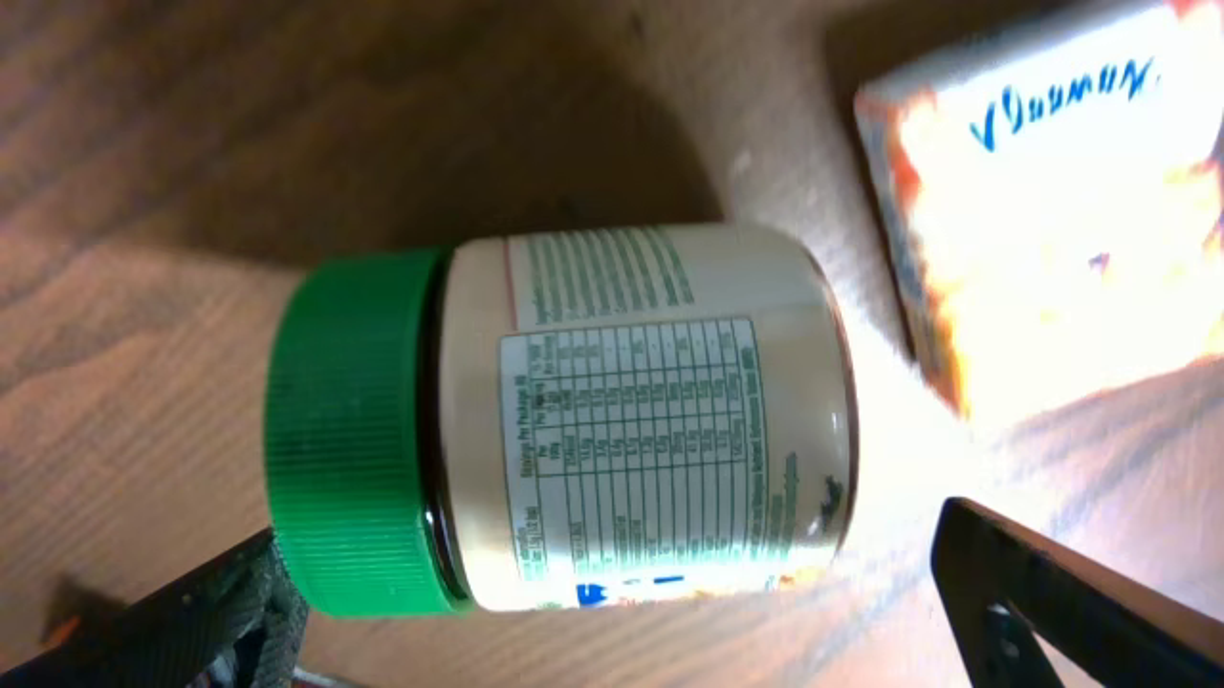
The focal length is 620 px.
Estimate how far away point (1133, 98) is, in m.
0.102
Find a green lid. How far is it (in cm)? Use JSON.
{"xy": [347, 490], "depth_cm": 8.6}
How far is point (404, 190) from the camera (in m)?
0.134
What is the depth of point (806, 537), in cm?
9.2
